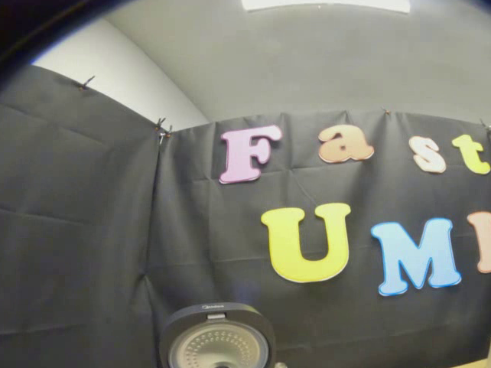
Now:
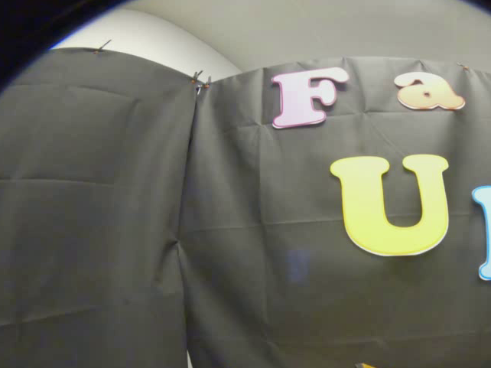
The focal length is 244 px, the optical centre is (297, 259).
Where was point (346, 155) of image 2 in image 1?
[273, 207]
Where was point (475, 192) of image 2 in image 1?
[374, 229]
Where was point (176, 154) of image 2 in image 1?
[143, 201]
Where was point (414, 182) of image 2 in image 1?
[323, 226]
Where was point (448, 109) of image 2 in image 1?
[358, 159]
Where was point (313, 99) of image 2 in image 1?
[251, 157]
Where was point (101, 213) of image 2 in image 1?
[88, 249]
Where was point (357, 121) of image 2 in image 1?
[284, 176]
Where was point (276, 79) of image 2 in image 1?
[225, 136]
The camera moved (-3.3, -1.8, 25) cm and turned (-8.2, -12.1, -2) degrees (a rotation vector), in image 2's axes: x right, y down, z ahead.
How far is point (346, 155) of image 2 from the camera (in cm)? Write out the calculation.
In image 1: (273, 207)
Lens distortion: too large to triangulate
Depth ≈ 67.3 cm
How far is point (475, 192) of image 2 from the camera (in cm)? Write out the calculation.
In image 1: (374, 229)
Lens distortion: too large to triangulate
Depth ≈ 54.3 cm
